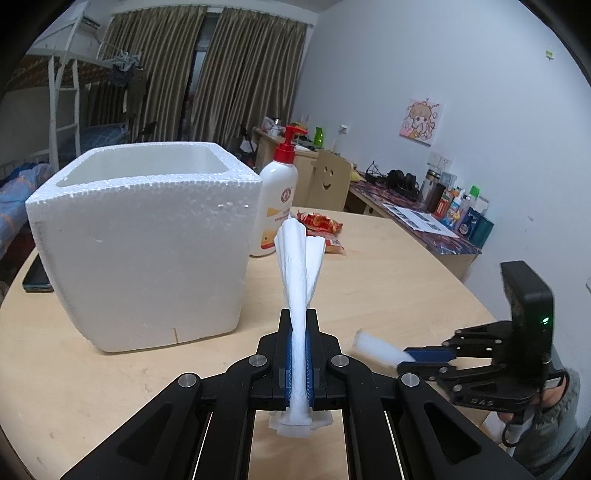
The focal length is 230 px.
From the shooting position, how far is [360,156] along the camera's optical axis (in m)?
1.694

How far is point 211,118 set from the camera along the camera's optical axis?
263.3cm

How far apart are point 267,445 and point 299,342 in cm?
12.3

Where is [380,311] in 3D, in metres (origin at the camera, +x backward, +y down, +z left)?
(-0.308, 0.080, -0.121)

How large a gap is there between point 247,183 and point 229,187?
0.041 feet

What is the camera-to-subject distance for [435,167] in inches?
42.19

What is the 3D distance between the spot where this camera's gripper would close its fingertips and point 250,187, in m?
0.085

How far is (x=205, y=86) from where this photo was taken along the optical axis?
234.6 cm

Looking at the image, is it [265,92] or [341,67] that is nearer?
[341,67]

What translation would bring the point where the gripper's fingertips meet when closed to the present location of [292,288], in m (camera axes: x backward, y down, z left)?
(0.021, -0.020, 0.002)

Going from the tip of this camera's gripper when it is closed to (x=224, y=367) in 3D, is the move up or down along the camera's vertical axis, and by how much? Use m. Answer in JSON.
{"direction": "down", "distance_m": 0.068}

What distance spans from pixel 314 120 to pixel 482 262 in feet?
7.719

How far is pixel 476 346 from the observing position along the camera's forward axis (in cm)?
16.0

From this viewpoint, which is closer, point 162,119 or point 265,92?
point 162,119

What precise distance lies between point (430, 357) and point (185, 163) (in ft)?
1.112

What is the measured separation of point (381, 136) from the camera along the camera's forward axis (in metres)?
1.446

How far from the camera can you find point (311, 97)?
242.2 cm

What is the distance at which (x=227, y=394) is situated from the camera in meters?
0.058

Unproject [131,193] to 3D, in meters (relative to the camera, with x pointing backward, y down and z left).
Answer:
(-0.098, -0.035, 0.092)

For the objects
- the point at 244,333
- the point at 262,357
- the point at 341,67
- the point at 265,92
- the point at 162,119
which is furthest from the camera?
the point at 265,92

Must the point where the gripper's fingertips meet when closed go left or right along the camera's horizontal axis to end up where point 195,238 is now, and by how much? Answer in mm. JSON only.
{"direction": "left", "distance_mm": 66}

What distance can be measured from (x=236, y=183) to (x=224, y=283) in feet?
0.267

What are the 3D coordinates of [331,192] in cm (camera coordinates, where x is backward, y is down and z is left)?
(-102.7, -30.1, -15.8)

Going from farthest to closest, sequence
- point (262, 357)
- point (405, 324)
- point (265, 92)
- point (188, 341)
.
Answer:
point (265, 92)
point (405, 324)
point (188, 341)
point (262, 357)

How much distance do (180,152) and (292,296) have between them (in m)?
0.226

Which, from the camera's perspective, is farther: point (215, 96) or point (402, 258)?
point (215, 96)

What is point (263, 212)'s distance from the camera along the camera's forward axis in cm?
30.2
